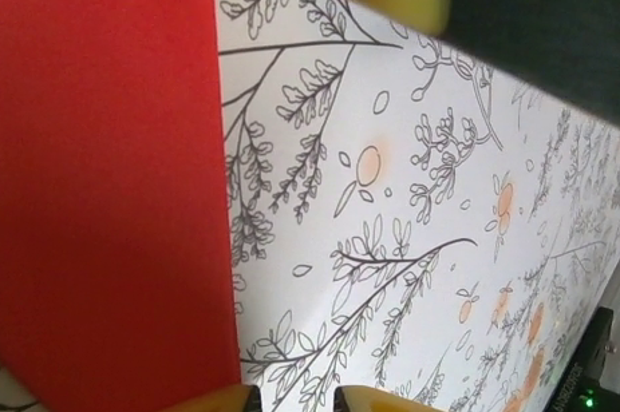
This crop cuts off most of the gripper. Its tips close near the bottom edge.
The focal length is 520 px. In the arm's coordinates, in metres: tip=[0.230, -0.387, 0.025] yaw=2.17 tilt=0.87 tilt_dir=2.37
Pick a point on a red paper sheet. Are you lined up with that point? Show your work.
Red paper sheet: at (39, 135)
Going straight down, the gripper lands at: (256, 386)
Error right in the image: about -0.034 m
Error up in the image: about 0.053 m
Image right, in the arm's axes = (cos(yaw), sin(yaw)) = (cos(2.17), sin(2.17)) = (-0.564, 0.826)
Image up, in the arm's axes = (-sin(yaw), cos(yaw)) = (-0.826, -0.564)
Move = error right * image right + error up * image up = -0.034 * (-0.564, 0.826) + 0.053 * (-0.826, -0.564) = (-0.025, -0.058) m
New position = tip + move = (0.230, -0.387) + (-0.025, -0.058) = (0.205, -0.445) m
Distance to move = sqrt((-0.025)^2 + (-0.058)^2) = 0.063 m
Lined up (within 0.02 m)? 0.063 >= 0.02, so no
